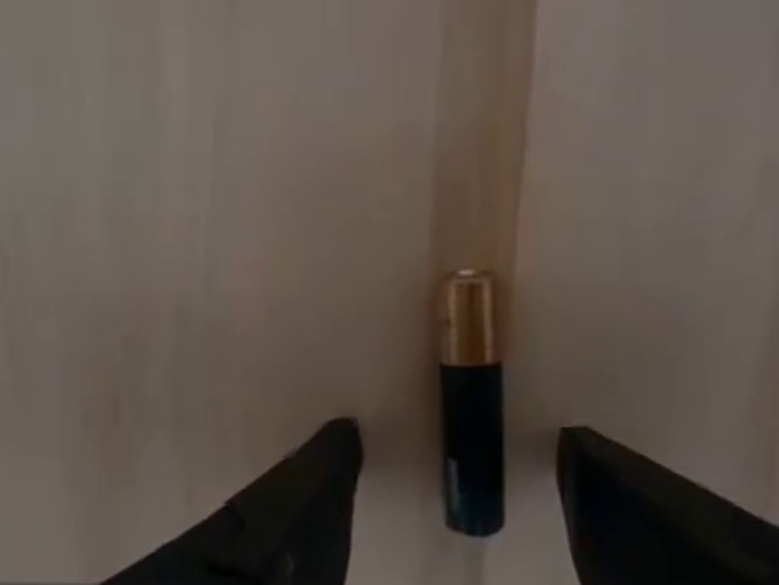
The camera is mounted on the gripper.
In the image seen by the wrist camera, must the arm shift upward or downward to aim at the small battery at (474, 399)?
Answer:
up
